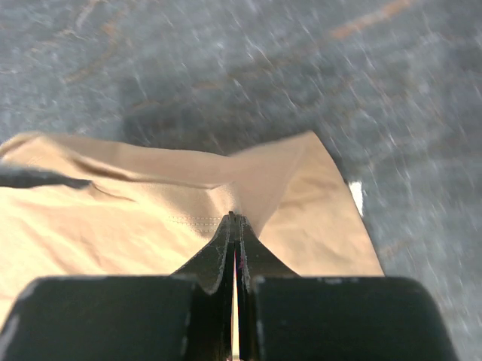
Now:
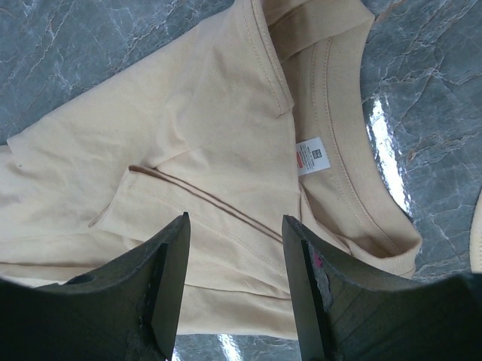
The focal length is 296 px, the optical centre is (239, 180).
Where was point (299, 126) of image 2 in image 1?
out of view
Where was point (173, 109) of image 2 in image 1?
out of view
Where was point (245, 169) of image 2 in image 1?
out of view
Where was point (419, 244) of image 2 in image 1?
out of view
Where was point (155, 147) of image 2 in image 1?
out of view
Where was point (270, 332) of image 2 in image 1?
out of view
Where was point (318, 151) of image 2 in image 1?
out of view
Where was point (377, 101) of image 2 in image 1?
out of view
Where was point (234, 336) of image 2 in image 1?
out of view
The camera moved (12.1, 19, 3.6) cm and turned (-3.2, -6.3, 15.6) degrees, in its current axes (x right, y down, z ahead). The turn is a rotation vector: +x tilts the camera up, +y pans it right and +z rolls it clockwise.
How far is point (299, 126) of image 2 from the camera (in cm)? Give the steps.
Same point in image 1: out of view, so can't triangulate
Depth by eye: about 21.2 cm
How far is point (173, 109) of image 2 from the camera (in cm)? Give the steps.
Same point in image 1: out of view, so can't triangulate
Depth by eye: about 21.3 cm
